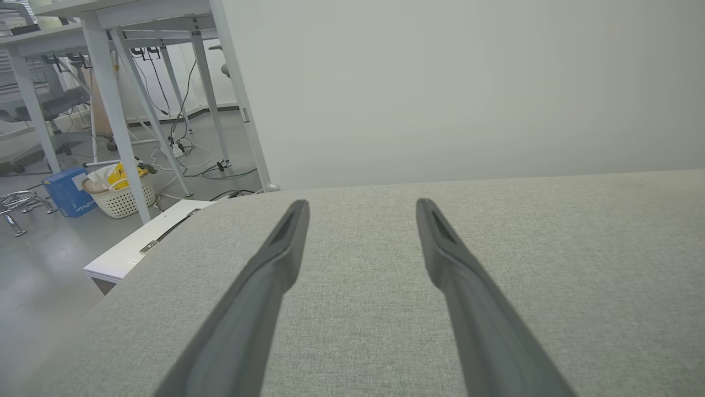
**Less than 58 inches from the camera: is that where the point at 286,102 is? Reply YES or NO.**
YES.

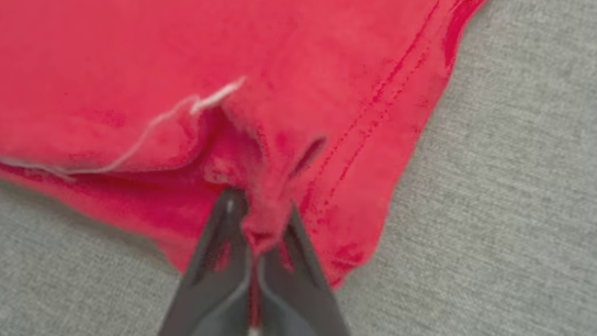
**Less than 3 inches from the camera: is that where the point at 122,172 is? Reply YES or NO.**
NO.

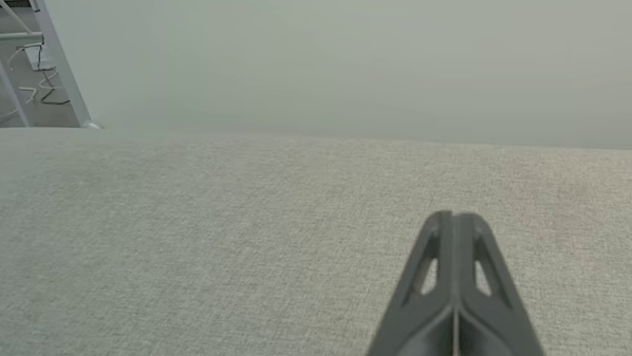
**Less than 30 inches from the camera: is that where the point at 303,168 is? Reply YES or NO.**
YES.

